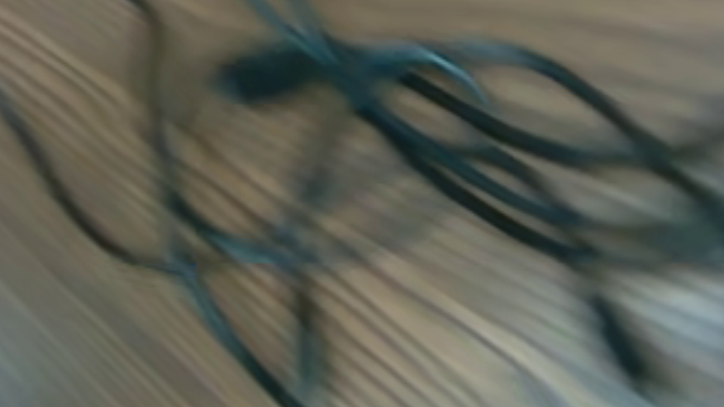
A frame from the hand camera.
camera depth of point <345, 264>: 26.8 cm
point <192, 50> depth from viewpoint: 32.5 cm
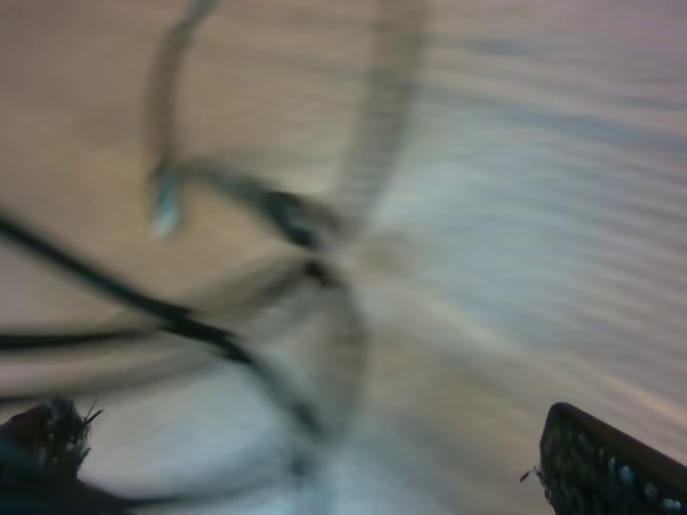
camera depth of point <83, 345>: 23.8 cm
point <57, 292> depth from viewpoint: 24.0 cm
